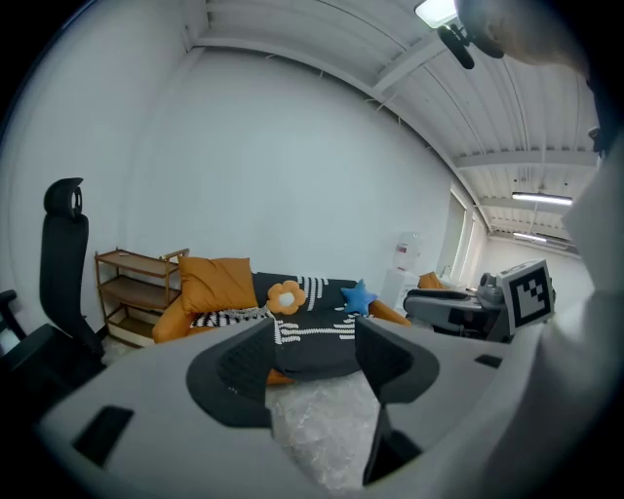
how much behind the blanket at pixel (x=312, y=336) is the spot at (x=229, y=201)
[centimetres] Leave out the unit.
Answer:
17.8
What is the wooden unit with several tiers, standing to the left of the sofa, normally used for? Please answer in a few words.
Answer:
Storing or displaying items
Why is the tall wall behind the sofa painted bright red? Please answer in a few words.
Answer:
The wall is white, not red.
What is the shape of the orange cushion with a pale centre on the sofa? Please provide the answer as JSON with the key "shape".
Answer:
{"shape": "flower"}
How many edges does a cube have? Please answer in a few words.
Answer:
Twelve edges
